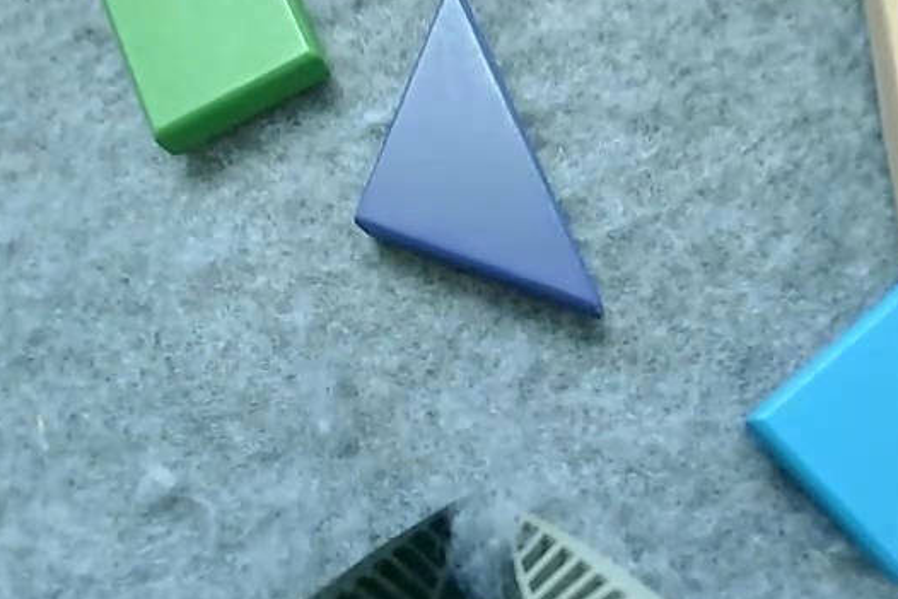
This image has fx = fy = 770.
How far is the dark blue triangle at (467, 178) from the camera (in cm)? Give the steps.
Physical size ≈ 3.2 cm
Opposite edges: (360, 227), (531, 149)
Size in pixels = √((531 − 360)² + (227 − 149)²) = 188 px
Depth = focal length × physical size ÷ size in pixels = 770 × 3.2 ÷ 188 = 13.1 cm
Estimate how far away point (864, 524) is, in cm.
11.6
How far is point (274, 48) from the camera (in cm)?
14.0
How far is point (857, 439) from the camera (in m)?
0.117
